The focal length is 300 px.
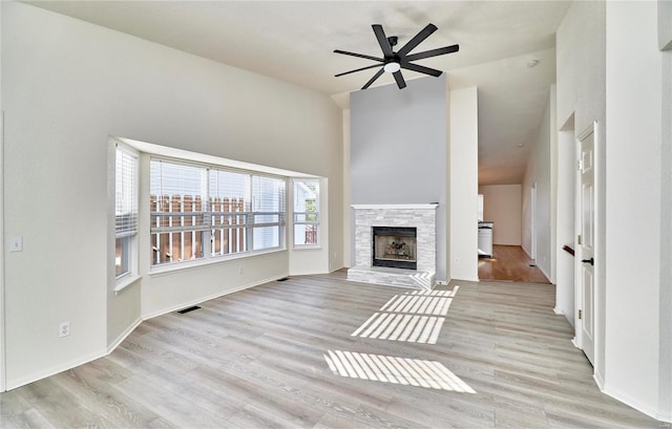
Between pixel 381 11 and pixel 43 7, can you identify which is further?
pixel 381 11

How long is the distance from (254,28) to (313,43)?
814 mm

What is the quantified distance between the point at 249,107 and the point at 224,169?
3.56 ft

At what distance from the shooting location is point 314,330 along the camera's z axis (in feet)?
10.8

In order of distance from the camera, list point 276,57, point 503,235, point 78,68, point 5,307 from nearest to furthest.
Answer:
point 5,307, point 78,68, point 276,57, point 503,235

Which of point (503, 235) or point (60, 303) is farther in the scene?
point (503, 235)

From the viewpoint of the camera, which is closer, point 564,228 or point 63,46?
point 63,46

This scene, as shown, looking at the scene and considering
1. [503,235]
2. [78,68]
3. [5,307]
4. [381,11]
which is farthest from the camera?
[503,235]

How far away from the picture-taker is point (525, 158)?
922cm

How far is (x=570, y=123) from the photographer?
3.48 m

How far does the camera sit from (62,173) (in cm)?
262

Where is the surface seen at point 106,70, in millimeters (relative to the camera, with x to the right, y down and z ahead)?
(-2298, -1441, 2961)

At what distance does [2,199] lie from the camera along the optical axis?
230 centimetres

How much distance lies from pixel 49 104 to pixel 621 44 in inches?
178

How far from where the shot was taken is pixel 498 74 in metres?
5.09

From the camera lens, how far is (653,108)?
190 centimetres

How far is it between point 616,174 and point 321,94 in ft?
16.3

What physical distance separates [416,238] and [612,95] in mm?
3671

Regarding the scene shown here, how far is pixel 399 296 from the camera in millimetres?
4637

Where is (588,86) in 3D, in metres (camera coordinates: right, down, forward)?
(2.27, -1.15, 2.65)

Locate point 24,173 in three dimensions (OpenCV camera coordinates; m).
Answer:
(-2.54, -0.33, 2.41)

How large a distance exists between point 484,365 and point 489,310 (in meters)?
1.58

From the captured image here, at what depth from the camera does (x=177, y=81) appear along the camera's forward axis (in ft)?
11.9
